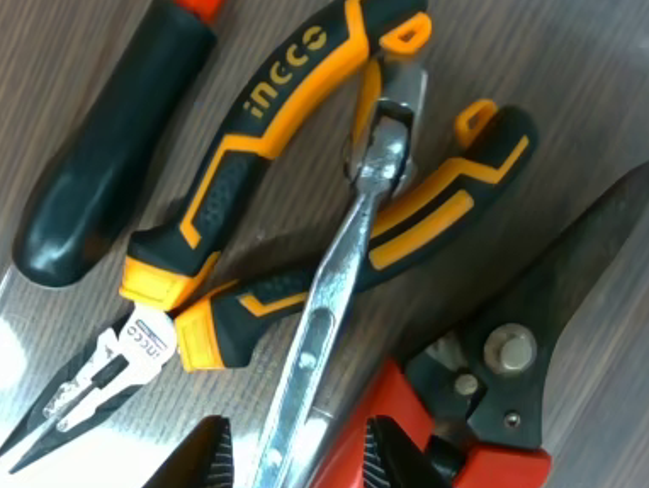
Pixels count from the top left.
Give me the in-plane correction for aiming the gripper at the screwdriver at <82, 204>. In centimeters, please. Left: 5.1 centimetres, up: 2.5 centimetres.
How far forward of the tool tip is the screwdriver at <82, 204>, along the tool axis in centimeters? About 4.9 centimetres.
